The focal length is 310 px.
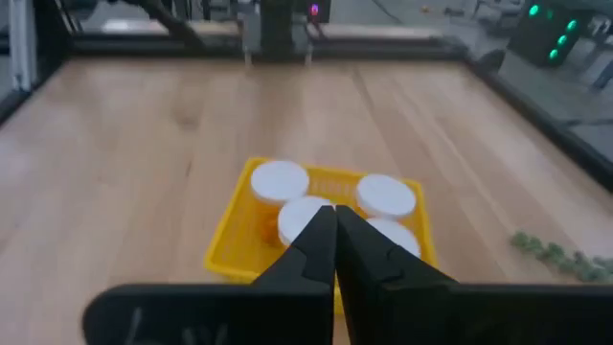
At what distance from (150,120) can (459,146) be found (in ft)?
1.334

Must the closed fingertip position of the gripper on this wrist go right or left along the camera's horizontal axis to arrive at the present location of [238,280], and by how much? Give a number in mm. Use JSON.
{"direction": "left", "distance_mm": 54}

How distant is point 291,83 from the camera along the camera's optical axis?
1.659 ft

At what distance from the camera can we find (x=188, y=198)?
12.26 inches

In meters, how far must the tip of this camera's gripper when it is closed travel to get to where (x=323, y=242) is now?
0.035

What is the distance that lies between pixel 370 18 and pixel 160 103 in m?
3.172

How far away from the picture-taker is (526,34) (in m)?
3.119

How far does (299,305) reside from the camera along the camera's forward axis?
35 mm

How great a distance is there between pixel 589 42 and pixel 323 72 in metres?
3.613

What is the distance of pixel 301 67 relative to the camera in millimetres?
554

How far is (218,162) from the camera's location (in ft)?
1.162

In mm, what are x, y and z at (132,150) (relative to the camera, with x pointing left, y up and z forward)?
(200, 24, 359)

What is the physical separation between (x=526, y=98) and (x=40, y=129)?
68.7cm

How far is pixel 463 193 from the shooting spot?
0.349 meters

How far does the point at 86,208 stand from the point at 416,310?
0.337 m

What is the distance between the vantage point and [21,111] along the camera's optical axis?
400mm

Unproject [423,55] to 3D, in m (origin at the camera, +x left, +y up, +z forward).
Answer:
(-0.231, 0.229, 0.609)

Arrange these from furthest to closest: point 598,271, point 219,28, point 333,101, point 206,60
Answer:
point 219,28
point 206,60
point 333,101
point 598,271

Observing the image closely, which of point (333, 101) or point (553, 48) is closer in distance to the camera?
point (333, 101)

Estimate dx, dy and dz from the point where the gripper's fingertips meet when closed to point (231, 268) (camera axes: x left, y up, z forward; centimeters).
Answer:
(5.9, -4.4, 9.3)

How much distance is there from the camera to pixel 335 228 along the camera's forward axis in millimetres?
84

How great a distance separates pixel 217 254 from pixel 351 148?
23.3 cm

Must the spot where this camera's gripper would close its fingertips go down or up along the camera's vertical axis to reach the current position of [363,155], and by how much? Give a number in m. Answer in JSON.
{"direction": "up", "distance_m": 0.039}

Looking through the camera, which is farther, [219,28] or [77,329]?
[219,28]

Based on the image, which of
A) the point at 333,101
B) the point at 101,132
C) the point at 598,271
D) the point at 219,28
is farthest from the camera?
the point at 219,28

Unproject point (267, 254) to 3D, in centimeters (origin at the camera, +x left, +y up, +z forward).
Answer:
(3.2, -6.9, 26.2)
